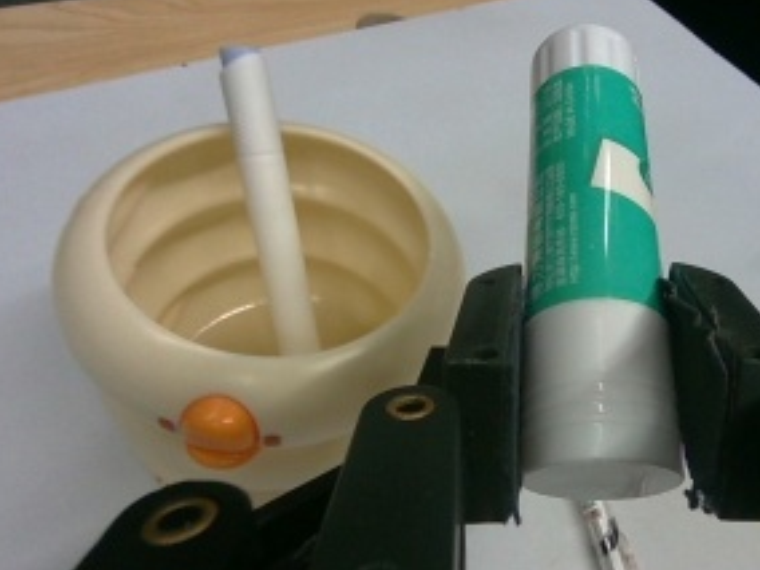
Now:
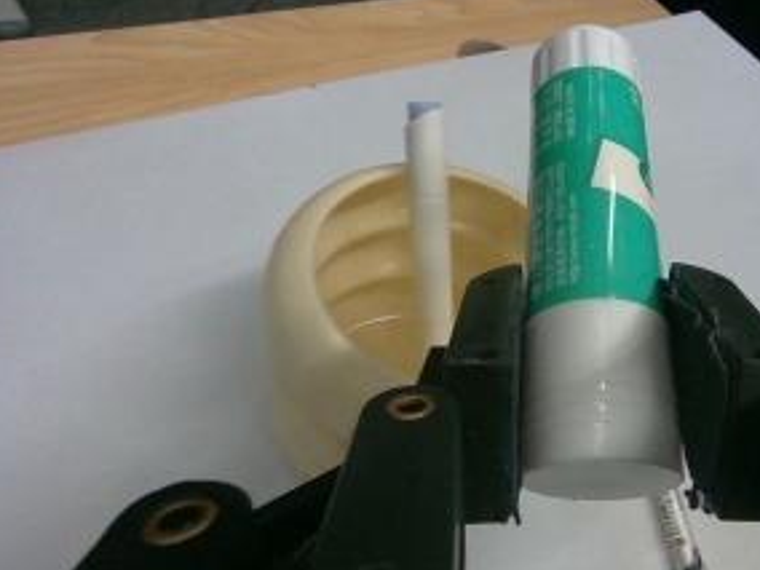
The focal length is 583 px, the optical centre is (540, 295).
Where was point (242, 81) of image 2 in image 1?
[107, 65]
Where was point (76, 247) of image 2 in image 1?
out of view
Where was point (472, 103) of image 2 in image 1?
[367, 75]
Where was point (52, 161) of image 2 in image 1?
out of view
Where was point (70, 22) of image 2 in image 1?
out of view
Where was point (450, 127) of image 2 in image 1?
[343, 100]
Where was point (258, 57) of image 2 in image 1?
[127, 39]
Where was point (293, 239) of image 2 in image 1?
[86, 209]
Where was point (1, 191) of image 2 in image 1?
out of view
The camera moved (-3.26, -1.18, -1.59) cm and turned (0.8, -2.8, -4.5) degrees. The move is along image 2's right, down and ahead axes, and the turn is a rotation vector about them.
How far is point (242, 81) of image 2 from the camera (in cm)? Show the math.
In image 1: (107, 65)
Lens distortion: small
With the camera's turn undone = (107, 65) rotated by (-0.8, 2.8, 4.5) degrees = (170, 51)
Parallax in x = 170 - 242 = -72 px
Pixels from centre = 170 - 540 = -370 px
Depth = (focal length × move right - pixels from centre × move ahead) / parallax = (583 × (-3.26) - (-370) × (-1.59)) / (-72) = (-1900.58 - 588.3) / (-72) = -2488.88 / (-72) = 34.6 cm
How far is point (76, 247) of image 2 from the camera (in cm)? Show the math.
In image 1: out of view, so can't triangulate
Depth by eye ≈ 23.7 cm
